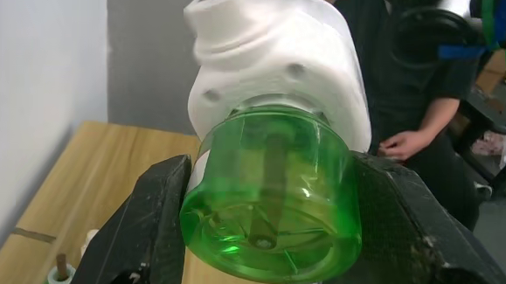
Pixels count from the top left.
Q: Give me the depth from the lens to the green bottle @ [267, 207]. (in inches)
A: Depth: 3.0in.
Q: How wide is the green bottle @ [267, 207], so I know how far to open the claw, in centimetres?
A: roughly 4.1cm
